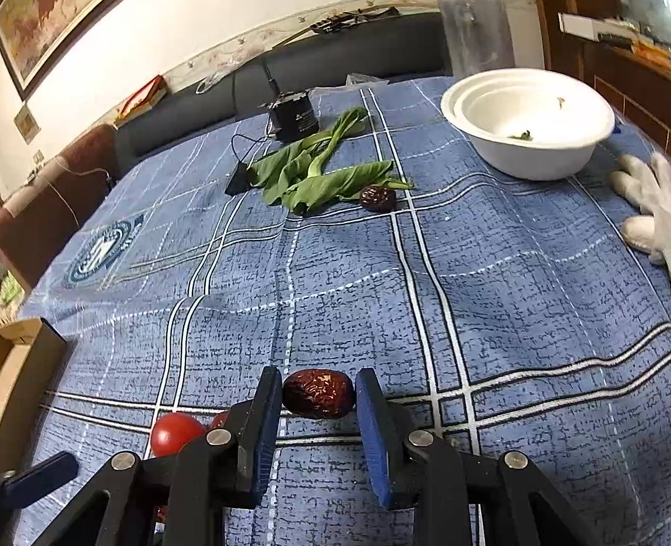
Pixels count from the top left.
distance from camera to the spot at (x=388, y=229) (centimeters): 21
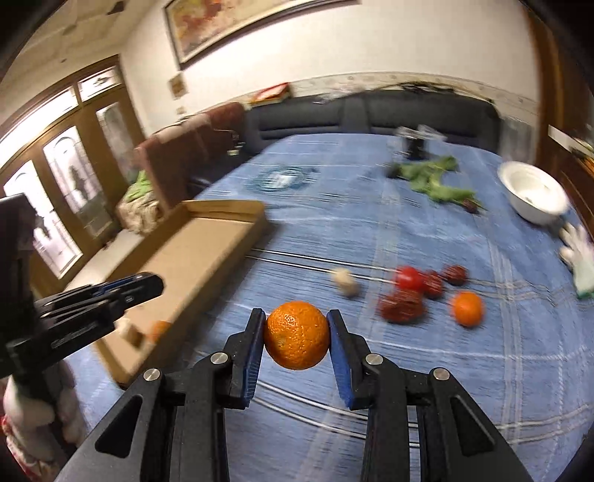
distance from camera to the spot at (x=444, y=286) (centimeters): 20
